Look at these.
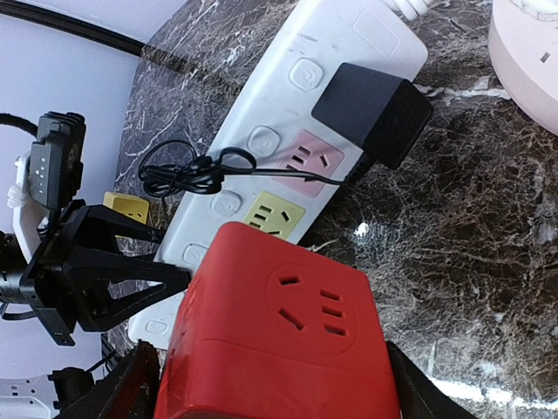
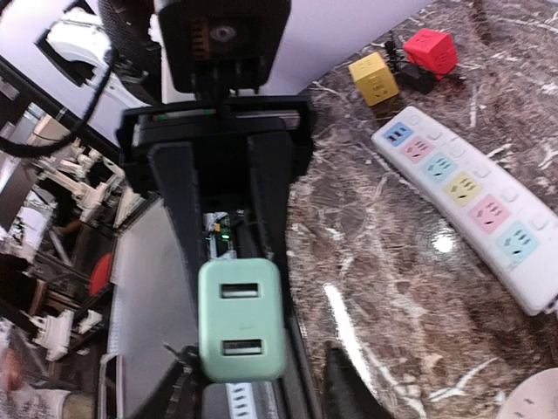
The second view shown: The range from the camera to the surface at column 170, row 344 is 465 millimetres.
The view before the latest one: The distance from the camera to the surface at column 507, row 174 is 129 millimetres.
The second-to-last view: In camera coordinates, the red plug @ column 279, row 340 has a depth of 65 millimetres.
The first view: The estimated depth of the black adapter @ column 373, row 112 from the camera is 106 millimetres.
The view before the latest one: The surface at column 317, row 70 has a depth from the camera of 137 millimetres.
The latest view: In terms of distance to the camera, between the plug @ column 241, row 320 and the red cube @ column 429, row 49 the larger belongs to the red cube.
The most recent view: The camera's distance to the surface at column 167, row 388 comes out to 64 millimetres.
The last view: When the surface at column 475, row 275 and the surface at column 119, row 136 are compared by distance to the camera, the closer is the surface at column 119, row 136.
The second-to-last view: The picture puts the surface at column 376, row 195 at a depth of 187 millimetres.
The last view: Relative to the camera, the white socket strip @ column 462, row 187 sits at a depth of 267 millimetres.
